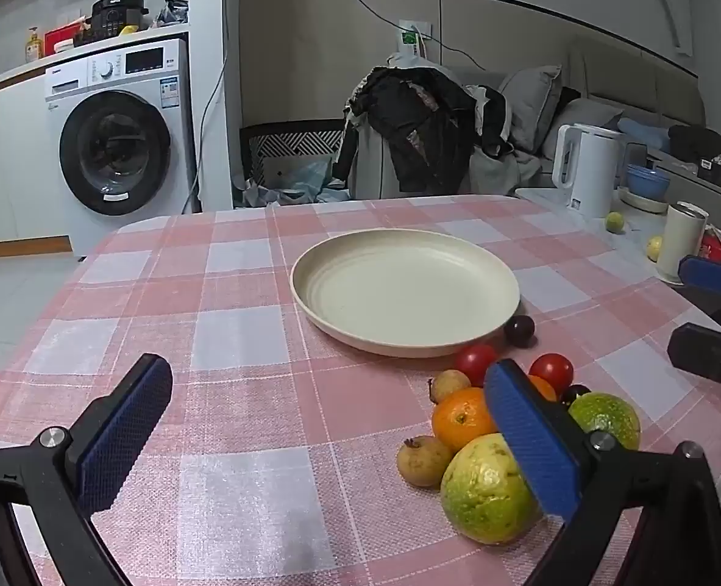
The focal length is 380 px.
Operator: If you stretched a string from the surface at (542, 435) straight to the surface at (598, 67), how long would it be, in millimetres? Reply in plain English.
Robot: The surface at (542, 435) and the surface at (598, 67) sit about 3145 mm from each other.
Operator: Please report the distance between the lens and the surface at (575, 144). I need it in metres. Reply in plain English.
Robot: The depth of the surface at (575, 144) is 0.981 m.
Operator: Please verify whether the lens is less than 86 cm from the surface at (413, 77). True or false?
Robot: False.
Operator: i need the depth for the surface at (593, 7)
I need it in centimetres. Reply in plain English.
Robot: In camera coordinates, the surface at (593, 7) has a depth of 184.4 cm.
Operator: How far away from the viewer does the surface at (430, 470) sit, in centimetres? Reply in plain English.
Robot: From where the picture was taken, the surface at (430, 470) is about 20.6 cm away.
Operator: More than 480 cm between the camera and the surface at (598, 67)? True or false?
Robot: False.
